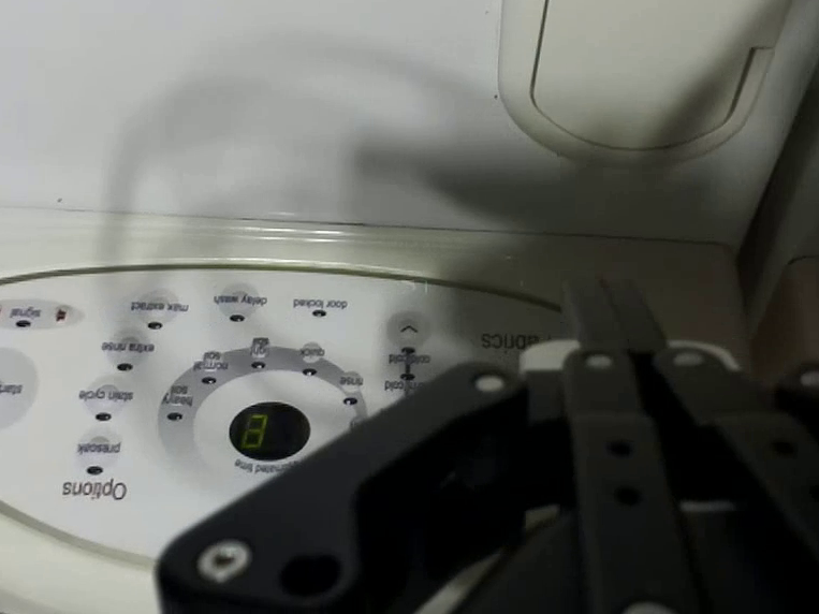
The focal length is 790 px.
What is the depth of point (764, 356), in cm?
44.9
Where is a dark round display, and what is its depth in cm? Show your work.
Pixel: (269, 432)
Edges: (229, 432), (310, 432)
Span in the image = 310 - 229 = 81 px
Physical span ≈ 3.5 cm
Distance from the camera = focal length · physical span / span in the image = 790 · 3.5 / 81 = 34.1 cm
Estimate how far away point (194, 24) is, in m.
0.33
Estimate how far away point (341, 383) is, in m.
0.36
